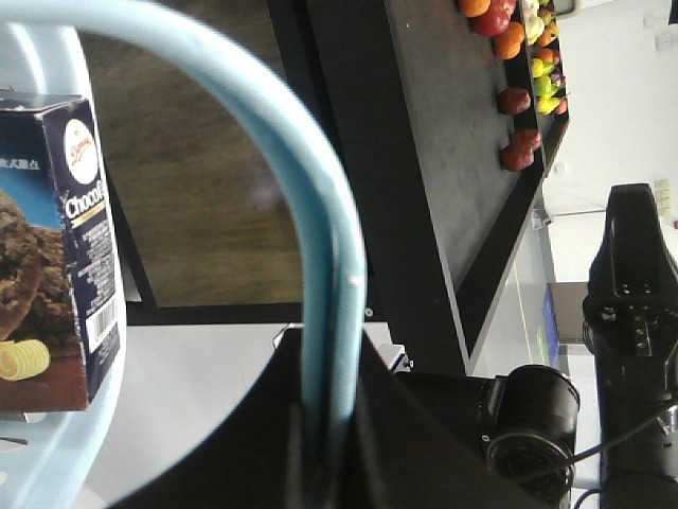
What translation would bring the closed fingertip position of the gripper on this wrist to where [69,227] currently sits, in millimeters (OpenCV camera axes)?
(-107, -32, 100)

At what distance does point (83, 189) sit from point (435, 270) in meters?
0.463

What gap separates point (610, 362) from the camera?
0.345 metres

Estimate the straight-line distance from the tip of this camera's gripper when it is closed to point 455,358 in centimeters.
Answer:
45.4

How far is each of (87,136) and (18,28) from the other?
55mm

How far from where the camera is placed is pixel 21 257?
21.8 cm

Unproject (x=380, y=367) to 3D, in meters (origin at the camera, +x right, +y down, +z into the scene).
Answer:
(0.010, 0.024, 0.094)

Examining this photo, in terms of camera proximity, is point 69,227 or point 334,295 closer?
point 334,295

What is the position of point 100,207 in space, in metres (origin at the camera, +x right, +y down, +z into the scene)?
(-0.103, -0.012, 0.242)

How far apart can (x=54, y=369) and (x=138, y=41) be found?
0.200 m

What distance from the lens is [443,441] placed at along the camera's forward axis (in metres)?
0.072

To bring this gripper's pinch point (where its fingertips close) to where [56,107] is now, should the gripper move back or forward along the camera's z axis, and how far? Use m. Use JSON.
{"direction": "forward", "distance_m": 0.098}

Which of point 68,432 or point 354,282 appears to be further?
point 68,432

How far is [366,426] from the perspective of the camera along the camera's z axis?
0.076 m

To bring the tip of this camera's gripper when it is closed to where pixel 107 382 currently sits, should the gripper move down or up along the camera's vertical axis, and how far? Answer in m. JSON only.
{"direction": "down", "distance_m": 0.042}

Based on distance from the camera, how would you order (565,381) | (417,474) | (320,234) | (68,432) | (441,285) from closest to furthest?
(417,474) → (320,234) → (68,432) → (565,381) → (441,285)

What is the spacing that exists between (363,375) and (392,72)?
0.671 meters

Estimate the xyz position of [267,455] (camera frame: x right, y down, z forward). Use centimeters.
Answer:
(-0.7, 2.8, 6.7)

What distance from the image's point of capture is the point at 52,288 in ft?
0.734

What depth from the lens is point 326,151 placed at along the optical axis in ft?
0.262

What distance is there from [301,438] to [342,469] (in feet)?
0.043

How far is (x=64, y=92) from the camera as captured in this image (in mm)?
241

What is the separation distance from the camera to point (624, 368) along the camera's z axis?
34.2cm

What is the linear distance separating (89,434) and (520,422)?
28.2 centimetres

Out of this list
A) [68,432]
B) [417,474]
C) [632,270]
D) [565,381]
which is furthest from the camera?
[565,381]

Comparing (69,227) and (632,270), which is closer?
(69,227)

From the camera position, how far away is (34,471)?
0.240m
